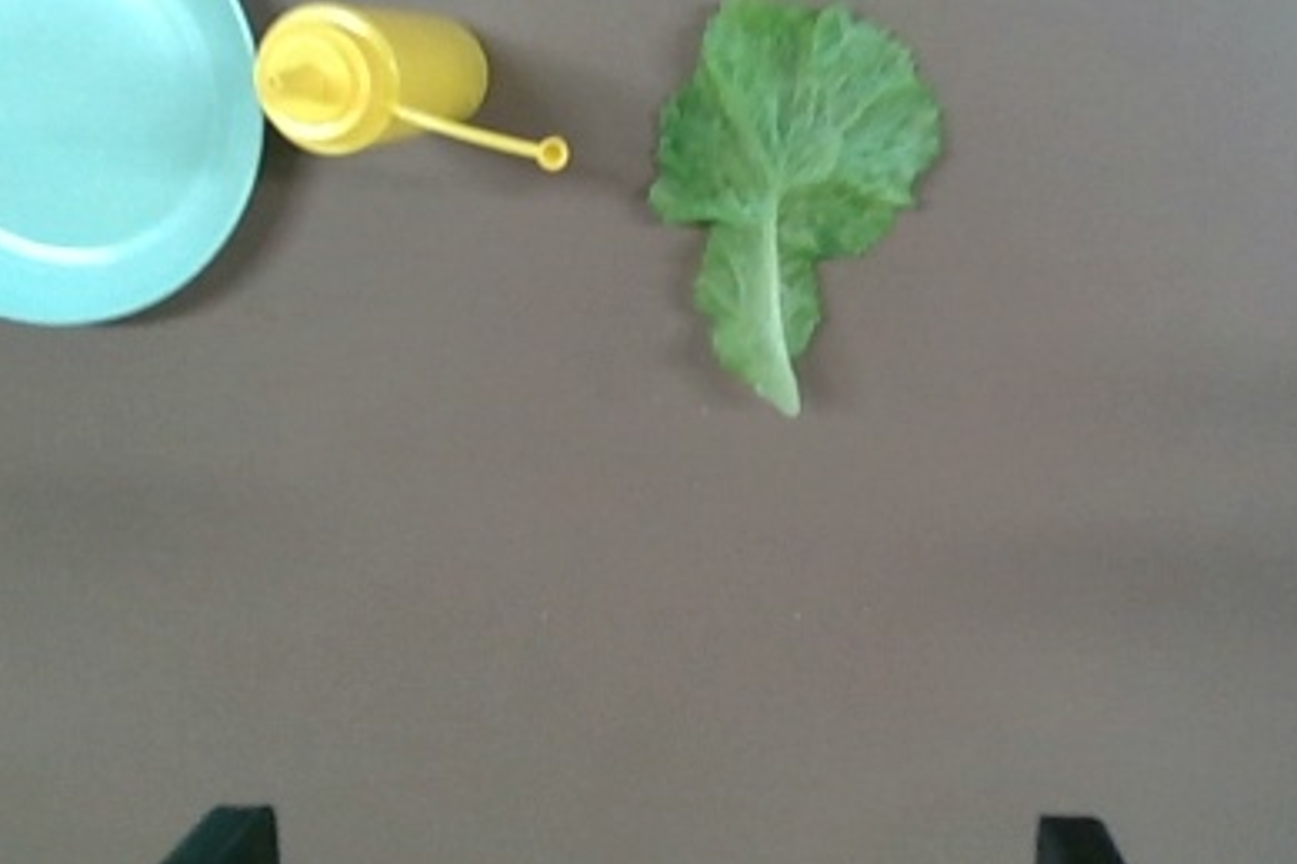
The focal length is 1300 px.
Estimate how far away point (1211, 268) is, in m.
0.57
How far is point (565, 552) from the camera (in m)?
0.61
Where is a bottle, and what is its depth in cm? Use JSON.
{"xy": [375, 78], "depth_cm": 41.2}
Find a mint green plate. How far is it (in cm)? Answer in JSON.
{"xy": [18, 78], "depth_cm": 55.2}
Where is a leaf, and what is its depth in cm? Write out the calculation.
Location: (788, 171)
Edges: (699, 313), (863, 18)
Size in pixels = √((863 − 699)² + (313 − 18)²) = 338 px
Real size ≈ 14.1 cm
Distance = focal length × real size / size in pixels = 1300 × 14.1 / 338 = 54.2 cm
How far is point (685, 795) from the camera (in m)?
0.64
